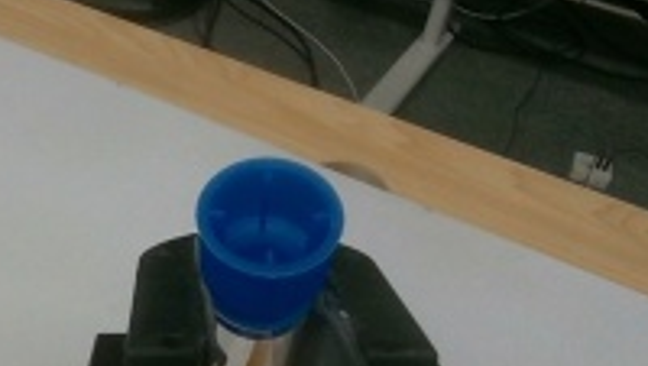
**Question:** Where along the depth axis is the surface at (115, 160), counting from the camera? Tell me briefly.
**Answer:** The surface at (115, 160) sits 379 millimeters from the camera.

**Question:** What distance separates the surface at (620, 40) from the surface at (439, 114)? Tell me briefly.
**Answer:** The surface at (439, 114) lies at a distance from the surface at (620, 40) of about 645 millimeters.

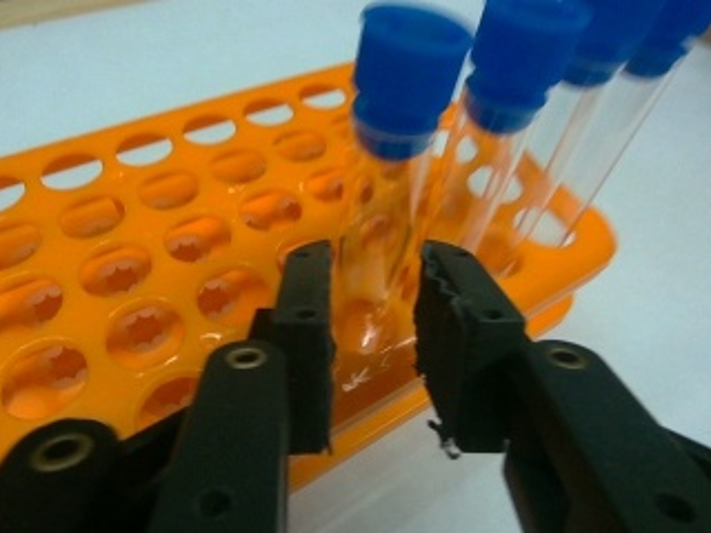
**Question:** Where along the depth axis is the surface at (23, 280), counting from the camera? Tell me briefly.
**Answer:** The surface at (23, 280) sits 118 millimeters from the camera.

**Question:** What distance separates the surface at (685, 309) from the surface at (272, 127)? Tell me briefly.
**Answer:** The surface at (272, 127) lies at a distance from the surface at (685, 309) of about 172 millimeters.

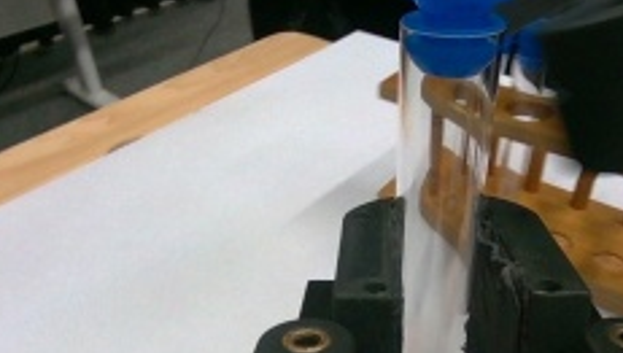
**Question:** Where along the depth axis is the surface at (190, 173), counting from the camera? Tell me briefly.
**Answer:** The surface at (190, 173) sits 400 millimeters from the camera.

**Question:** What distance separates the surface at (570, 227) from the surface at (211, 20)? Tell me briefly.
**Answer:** The surface at (211, 20) lies at a distance from the surface at (570, 227) of about 2168 millimeters.

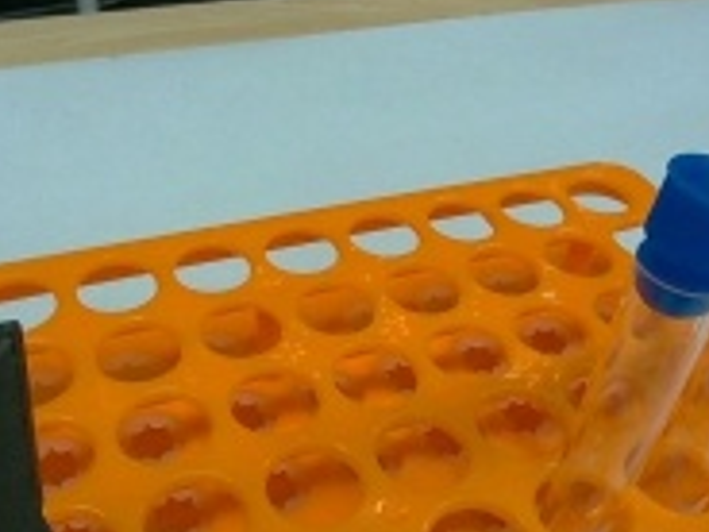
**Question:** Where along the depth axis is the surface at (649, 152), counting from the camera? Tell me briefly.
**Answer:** The surface at (649, 152) sits 362 millimeters from the camera.

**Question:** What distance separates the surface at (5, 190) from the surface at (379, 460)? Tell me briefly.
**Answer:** The surface at (379, 460) lies at a distance from the surface at (5, 190) of about 201 millimeters.

